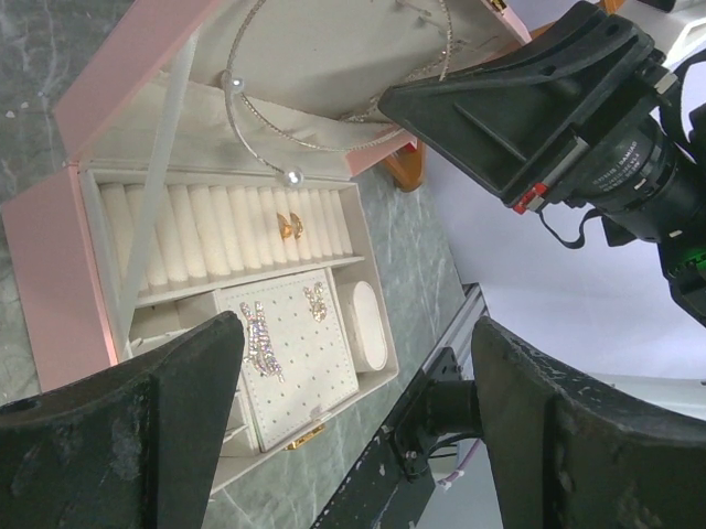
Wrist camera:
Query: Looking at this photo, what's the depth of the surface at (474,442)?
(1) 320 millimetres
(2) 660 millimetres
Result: (2) 660 millimetres
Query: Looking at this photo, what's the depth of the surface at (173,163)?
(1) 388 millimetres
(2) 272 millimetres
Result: (2) 272 millimetres
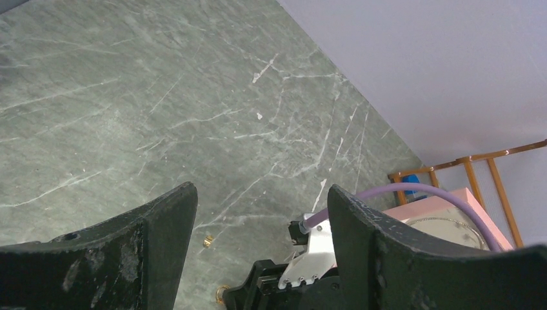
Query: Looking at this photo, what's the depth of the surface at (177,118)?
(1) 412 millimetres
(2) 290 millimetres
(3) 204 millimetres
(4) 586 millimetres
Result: (1) 412 millimetres
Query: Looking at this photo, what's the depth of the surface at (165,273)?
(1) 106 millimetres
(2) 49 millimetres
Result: (1) 106 millimetres
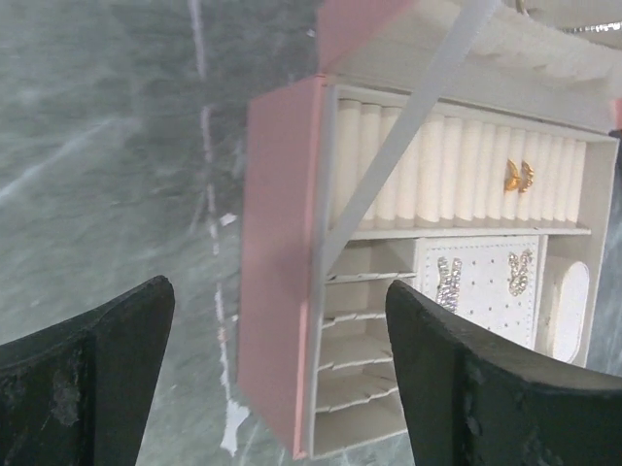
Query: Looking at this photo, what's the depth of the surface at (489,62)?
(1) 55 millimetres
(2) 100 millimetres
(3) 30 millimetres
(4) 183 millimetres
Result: (4) 183 millimetres
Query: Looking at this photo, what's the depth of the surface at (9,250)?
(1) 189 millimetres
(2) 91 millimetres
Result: (1) 189 millimetres
